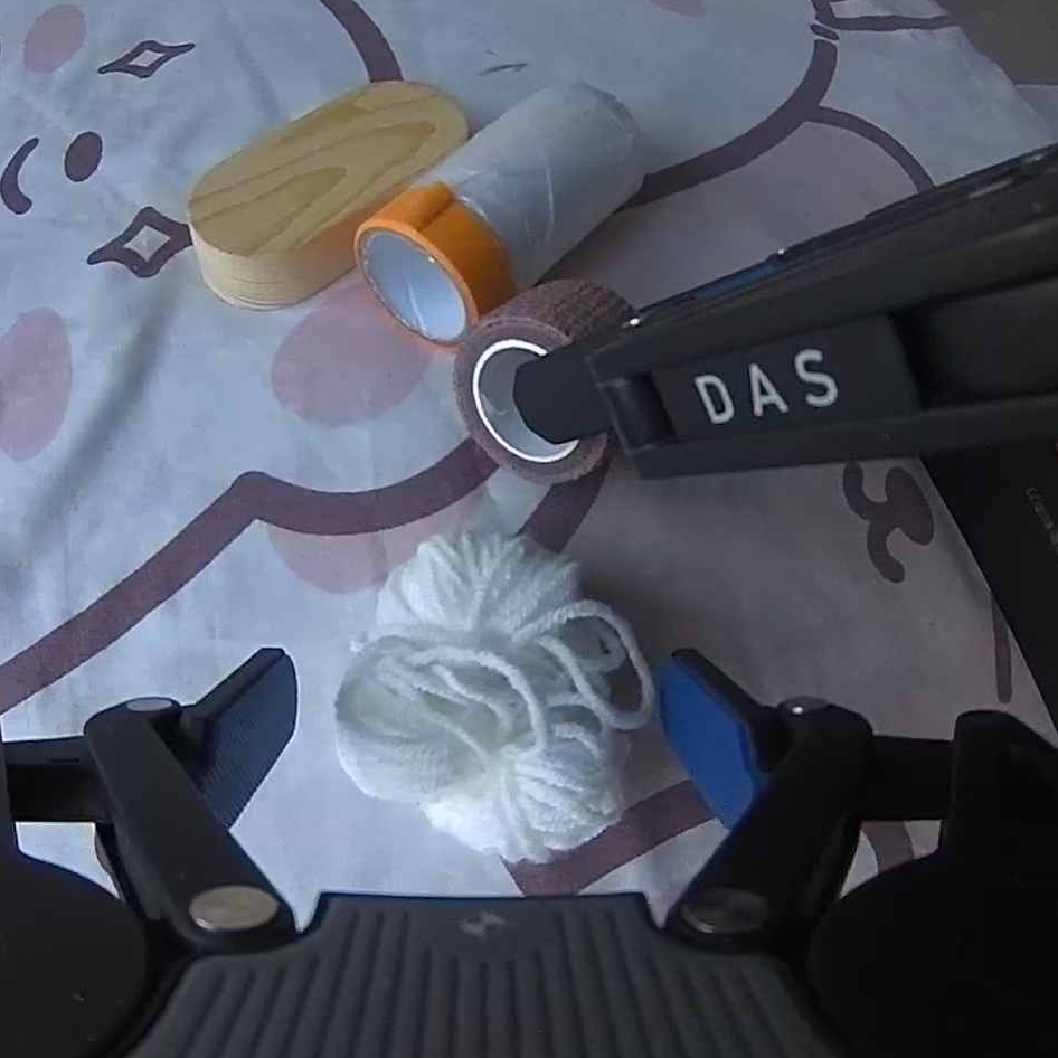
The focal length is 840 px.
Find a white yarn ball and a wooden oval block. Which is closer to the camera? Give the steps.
White yarn ball: at (472, 708), depth: about 14.6 cm
Wooden oval block: at (273, 218), depth: about 21.9 cm
Depths: 14.6 < 21.9
Closer: white yarn ball
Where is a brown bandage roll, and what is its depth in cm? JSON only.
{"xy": [553, 314], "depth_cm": 17.3}
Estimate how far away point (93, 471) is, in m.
0.20
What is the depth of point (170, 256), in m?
0.23
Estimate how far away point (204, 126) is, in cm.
25.9
